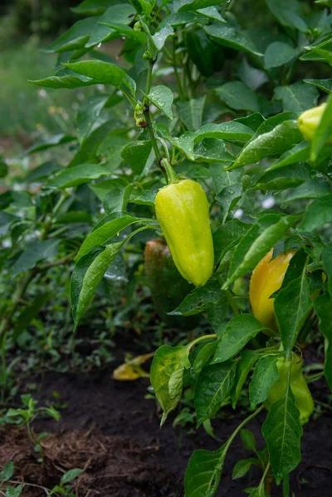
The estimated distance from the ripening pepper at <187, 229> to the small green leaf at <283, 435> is 23.1 cm.
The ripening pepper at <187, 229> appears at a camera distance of 91.6 cm.
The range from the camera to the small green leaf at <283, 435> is 90.9 cm.
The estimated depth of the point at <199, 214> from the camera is 92.2 cm.
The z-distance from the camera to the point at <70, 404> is 136.9 cm.
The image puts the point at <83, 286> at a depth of 90.8 cm.
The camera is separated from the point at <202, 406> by 93.6 cm.
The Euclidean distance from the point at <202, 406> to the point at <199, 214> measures 20.0 cm.
